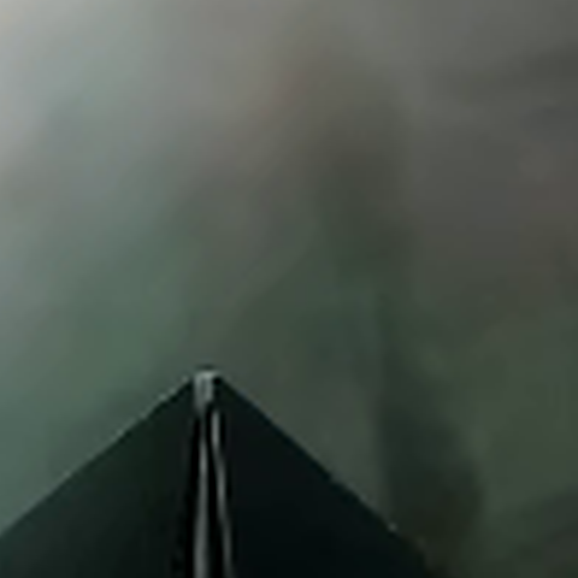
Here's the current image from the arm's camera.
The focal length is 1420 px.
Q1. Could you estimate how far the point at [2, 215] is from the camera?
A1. About 41 cm.

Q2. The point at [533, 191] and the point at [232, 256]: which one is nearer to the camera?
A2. The point at [232, 256].

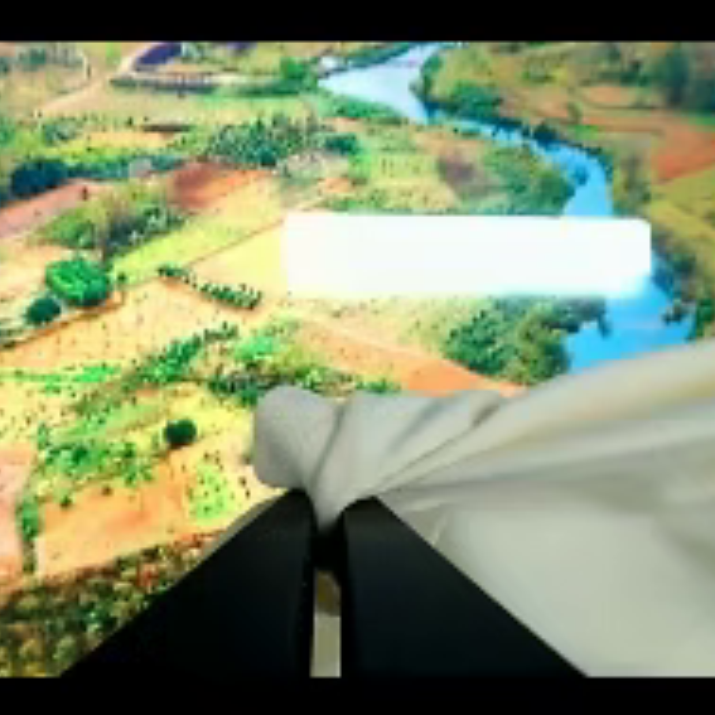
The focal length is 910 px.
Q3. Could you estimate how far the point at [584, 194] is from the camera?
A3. About 55 cm.

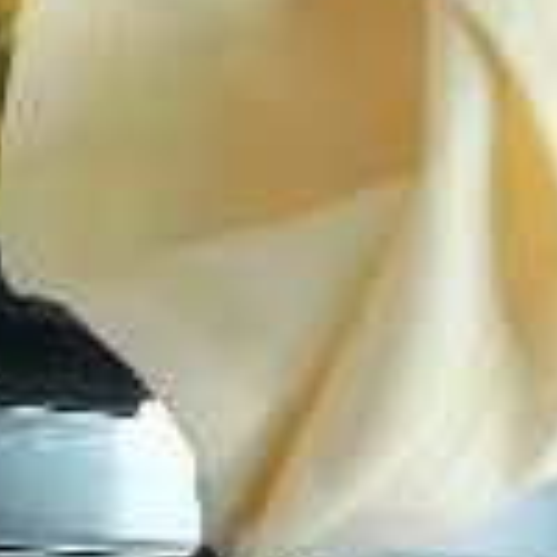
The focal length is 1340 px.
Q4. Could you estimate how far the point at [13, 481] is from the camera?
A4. About 29 cm.

